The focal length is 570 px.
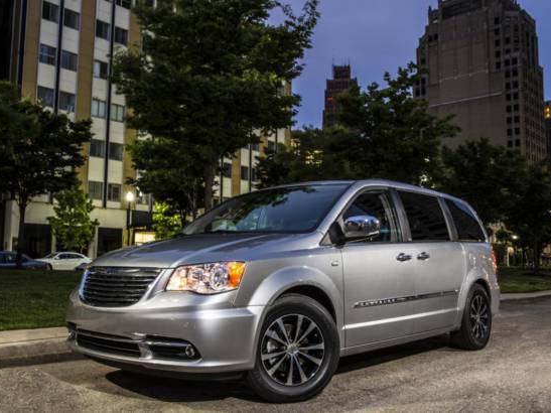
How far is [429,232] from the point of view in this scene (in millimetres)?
6190

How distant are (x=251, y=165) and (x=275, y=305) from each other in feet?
191

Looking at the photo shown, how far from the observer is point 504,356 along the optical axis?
6475 millimetres

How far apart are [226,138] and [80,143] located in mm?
15308

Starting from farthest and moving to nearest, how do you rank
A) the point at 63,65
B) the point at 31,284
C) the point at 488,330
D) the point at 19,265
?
the point at 63,65, the point at 19,265, the point at 31,284, the point at 488,330

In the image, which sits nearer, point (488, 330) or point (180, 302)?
point (180, 302)

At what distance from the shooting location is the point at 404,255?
18.3 feet

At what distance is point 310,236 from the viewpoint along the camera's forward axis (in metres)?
4.71

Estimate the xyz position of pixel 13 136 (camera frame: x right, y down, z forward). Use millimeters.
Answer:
(-9741, -2604, 20912)

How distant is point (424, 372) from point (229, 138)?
461 inches

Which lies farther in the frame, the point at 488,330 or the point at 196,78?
the point at 196,78

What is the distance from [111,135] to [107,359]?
153 feet

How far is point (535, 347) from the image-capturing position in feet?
23.6

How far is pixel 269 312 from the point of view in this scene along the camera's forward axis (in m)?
4.26

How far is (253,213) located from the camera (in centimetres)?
550

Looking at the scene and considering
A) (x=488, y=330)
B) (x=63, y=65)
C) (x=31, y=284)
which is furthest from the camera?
(x=63, y=65)

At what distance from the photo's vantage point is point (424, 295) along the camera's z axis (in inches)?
227

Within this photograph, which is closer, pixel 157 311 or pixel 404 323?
pixel 157 311

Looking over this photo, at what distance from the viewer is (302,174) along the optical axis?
26.4m

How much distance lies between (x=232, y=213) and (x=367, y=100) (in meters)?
18.5

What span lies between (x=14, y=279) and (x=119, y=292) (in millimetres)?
14031

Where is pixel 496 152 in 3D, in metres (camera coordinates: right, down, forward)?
(12.43, -3.04, 32.39)

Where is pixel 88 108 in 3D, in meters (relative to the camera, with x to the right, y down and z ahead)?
(-15.62, -8.19, 47.02)
